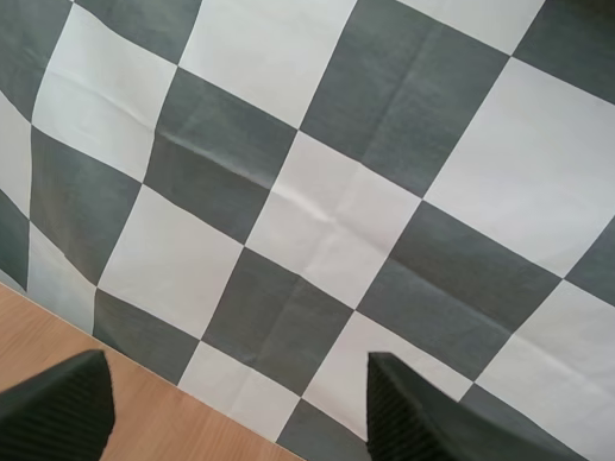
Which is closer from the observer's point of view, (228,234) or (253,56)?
(253,56)

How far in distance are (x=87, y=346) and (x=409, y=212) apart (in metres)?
0.47

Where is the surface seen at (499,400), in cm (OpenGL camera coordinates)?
(21.3, -19.1, -51.2)

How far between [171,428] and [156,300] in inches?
6.55

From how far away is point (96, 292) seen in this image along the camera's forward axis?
62.9cm

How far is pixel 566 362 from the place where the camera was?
1.568 feet

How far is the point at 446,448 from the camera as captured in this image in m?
0.07

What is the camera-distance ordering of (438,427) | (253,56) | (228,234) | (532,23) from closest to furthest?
1. (438,427)
2. (532,23)
3. (253,56)
4. (228,234)

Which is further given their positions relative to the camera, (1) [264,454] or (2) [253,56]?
(1) [264,454]

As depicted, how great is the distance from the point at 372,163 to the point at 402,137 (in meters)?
0.04

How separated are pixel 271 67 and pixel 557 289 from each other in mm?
369

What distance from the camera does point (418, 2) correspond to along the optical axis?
0.43 metres

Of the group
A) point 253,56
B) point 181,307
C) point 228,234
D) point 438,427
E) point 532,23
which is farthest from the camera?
point 181,307

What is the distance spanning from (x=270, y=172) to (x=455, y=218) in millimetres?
206

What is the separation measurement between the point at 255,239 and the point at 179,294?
0.450 feet

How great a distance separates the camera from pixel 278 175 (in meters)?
0.53

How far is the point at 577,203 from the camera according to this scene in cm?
43.7

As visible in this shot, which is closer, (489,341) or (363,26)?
(363,26)

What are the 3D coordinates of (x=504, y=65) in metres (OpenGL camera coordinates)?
(0.178, 0.149, -0.424)

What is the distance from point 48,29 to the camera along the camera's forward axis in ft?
1.79

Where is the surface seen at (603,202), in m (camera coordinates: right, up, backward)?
(0.272, 0.025, -0.431)

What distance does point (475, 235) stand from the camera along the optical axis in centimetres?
47.2

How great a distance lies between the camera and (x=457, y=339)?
20.15 inches
